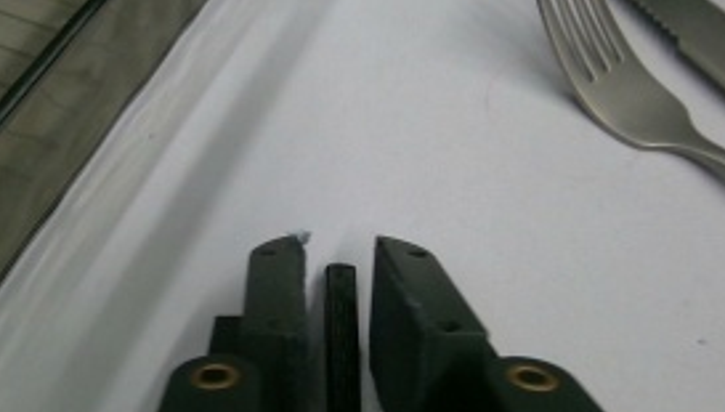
In the depth comparison of the spot at (320, 410) and the spot at (503, 272), the closer one is the spot at (320, 410).
In the depth comparison of the spot at (189, 333) and the spot at (285, 67), the closer one is the spot at (189, 333).
Along the camera's viewing axis, the spot at (458, 176) is 14.0 centimeters out.
The image puts the spot at (70, 3) at a depth of 15.3 centimeters.
The camera sees the spot at (383, 123) at a depth of 14.5 centimeters.
A string stretched from the spot at (285, 67) to the spot at (383, 123) would measure 3.0 centimeters.
